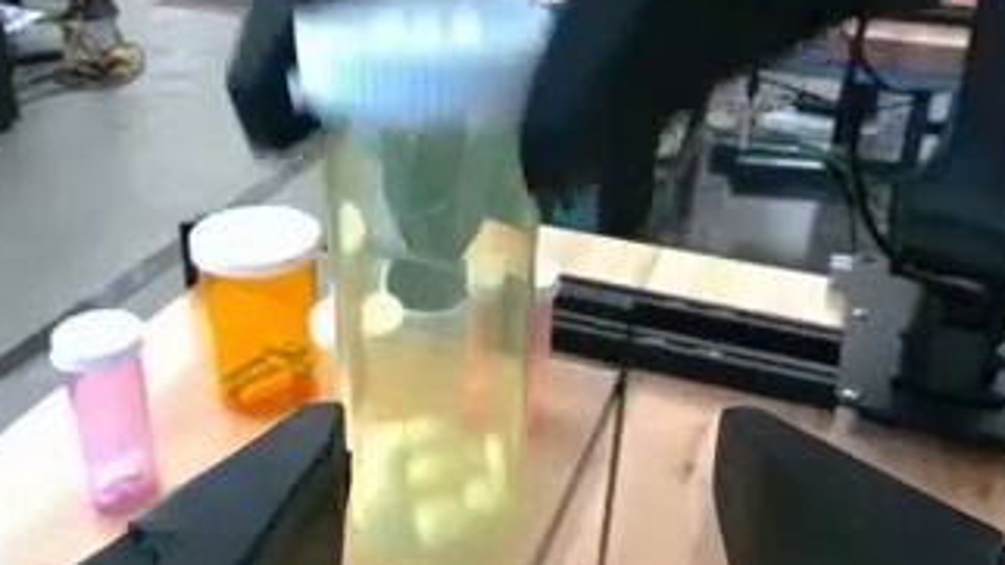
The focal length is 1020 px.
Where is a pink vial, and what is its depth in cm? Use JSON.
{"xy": [95, 338], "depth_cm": 30.7}
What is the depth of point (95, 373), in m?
0.305
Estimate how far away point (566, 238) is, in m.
0.861
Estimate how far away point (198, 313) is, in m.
0.444
